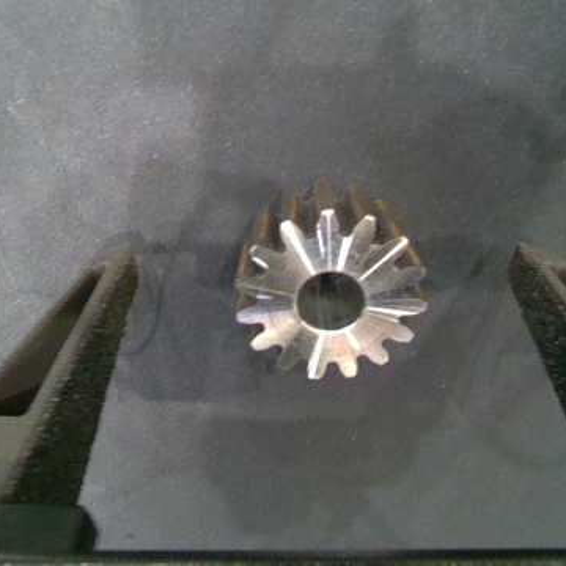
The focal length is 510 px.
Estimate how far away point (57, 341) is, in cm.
9.3
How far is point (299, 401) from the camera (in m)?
0.157
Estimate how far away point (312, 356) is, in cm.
11.2
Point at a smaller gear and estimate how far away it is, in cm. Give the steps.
Position in the image: (297, 304)
Edges: (249, 325), (408, 241)
Size in pixels = √((408 - 249)² + (325 - 241)²) = 180 px
True size ≈ 3.8 cm
Distance = focal length × true size / size in pixels = 510 × 3.8 / 180 = 10.8 cm
